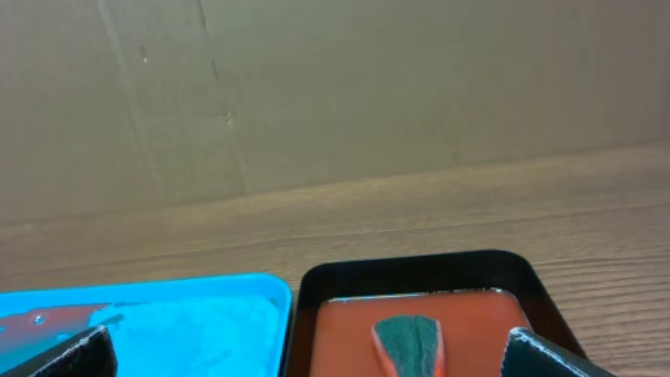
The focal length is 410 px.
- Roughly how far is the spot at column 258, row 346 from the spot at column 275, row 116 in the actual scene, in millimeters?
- Straight line: 361 millimeters.
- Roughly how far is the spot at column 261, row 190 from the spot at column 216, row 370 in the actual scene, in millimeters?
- Straight line: 363 millimeters.
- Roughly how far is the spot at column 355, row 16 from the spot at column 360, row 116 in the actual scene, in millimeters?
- Straight line: 136 millimeters.
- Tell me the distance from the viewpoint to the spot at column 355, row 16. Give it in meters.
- 0.551 meters.
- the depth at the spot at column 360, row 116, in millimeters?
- Its depth is about 604 millimeters.
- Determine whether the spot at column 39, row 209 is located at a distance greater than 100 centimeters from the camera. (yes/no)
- No.
